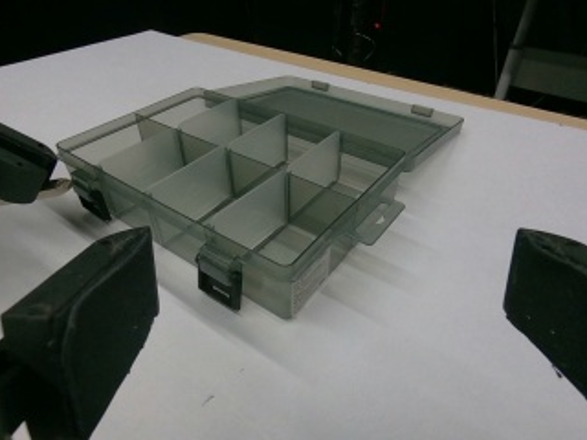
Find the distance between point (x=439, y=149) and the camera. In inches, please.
13.1 inches.
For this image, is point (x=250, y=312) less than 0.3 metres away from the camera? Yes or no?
Yes.
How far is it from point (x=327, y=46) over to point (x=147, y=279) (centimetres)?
181.1 centimetres.
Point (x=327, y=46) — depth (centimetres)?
171.6 centimetres.
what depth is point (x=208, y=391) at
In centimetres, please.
17.3 centimetres.
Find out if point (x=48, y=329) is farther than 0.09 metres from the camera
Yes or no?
No.
